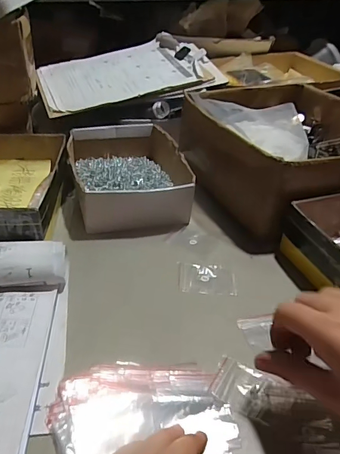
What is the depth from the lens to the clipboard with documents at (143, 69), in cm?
80.9
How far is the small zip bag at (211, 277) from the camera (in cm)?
47.9
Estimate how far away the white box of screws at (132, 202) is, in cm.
64.9
